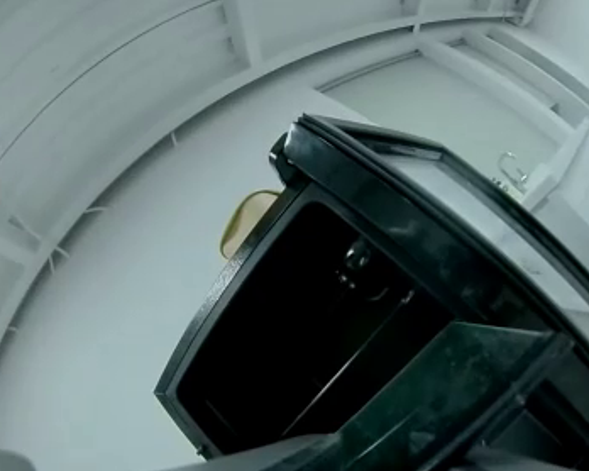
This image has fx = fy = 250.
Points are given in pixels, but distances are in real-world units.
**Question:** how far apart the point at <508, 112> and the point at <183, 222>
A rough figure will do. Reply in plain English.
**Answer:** Straight line: 2.8 meters.

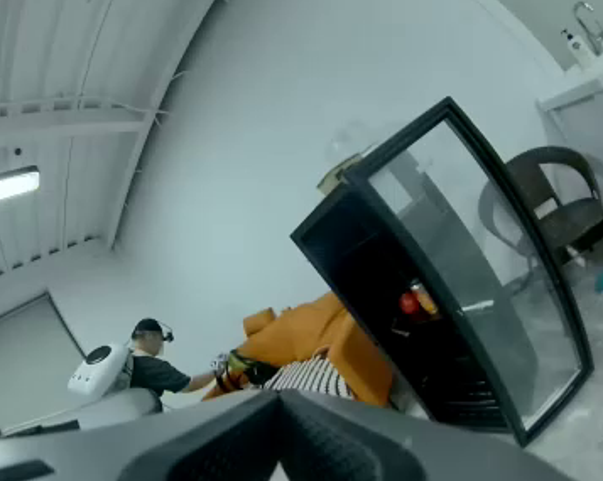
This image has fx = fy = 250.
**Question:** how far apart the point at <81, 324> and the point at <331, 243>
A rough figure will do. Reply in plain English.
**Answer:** Straight line: 2.7 meters.

